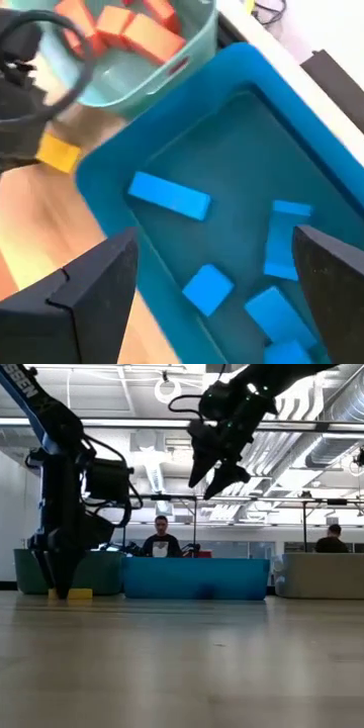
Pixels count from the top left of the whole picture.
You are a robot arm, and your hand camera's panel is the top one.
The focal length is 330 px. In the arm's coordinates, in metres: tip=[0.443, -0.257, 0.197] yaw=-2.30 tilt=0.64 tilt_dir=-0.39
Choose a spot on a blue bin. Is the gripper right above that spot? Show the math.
Blue bin: pixel (334, 182)
Going straight down, the gripper lands at: (252, 255)
Error right in the image: about 0.073 m
Error up in the image: about 0.062 m
Image right, in the arm's axes = (cos(yaw), sin(yaw)) = (cos(-2.30), sin(-2.30)) = (-0.666, -0.746)
Image up, in the arm's axes = (-sin(yaw), cos(yaw)) = (0.746, -0.666)
Move = error right * image right + error up * image up = 0.073 * (-0.666, -0.746) + 0.062 * (0.746, -0.666) = (-0.002, -0.096) m
Target = tip + move = (0.443, -0.257) + (-0.002, -0.096) = (0.441, -0.353) m
Length of the move = sqrt((-0.002)^2 + (-0.096)^2) = 0.096 m
Lined up (within 0.02 m)? 0.096 >= 0.02, so no
